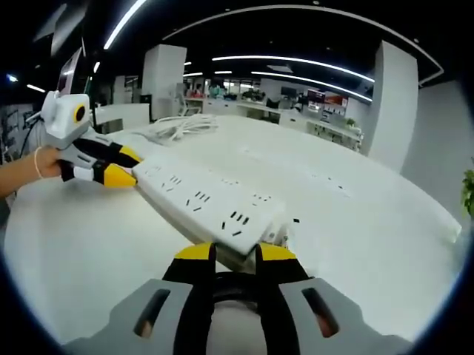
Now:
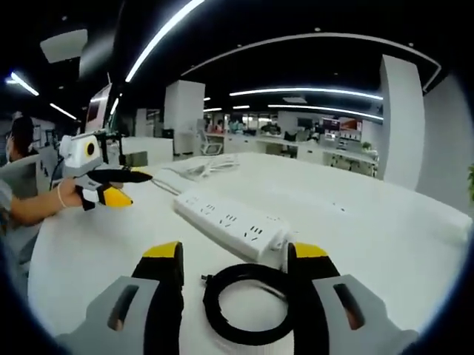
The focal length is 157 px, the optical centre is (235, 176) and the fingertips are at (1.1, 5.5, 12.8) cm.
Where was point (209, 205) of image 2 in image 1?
[174, 178]
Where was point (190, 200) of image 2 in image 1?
[150, 171]
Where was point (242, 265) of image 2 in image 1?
[221, 274]
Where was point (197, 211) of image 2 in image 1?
[157, 186]
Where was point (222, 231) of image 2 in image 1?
[190, 220]
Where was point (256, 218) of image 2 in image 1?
[239, 198]
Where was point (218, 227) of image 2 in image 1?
[183, 211]
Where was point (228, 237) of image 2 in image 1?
[199, 230]
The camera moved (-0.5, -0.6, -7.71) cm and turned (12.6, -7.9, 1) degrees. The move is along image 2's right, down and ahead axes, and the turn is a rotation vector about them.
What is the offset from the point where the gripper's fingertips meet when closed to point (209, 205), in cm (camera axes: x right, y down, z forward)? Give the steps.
Match in image 1: (174, 178)
Lens distortion: too large to triangulate
Depth ≈ 26.4 cm
Right of the camera = (x - centre x) * depth / focal length = (209 - 235) * 26.4 / 157 = -4.4 cm
Down from the camera = (y - centre y) * depth / focal length = (205 - 176) * 26.4 / 157 = 4.9 cm
From the fingertips = (right, down, depth) - fingertips = (-4.4, 4.9, 26.4) - (1.1, 5.5, 12.8) = (-5.5, -0.6, 13.6) cm
Would closing now pinch that exact spot? no
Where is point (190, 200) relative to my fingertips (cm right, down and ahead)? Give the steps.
Match in image 1: (150, 171)
Lens distortion: too large to triangulate
Depth ≈ 28.3 cm
Right of the camera ≈ -8.4 cm
Down from the camera ≈ 4.5 cm
From the fingertips = (right, down, depth) - fingertips = (-8.4, 4.5, 28.3) - (1.1, 5.5, 12.8) = (-9.5, -1.0, 15.5) cm
Would closing now pinch that exact spot? no
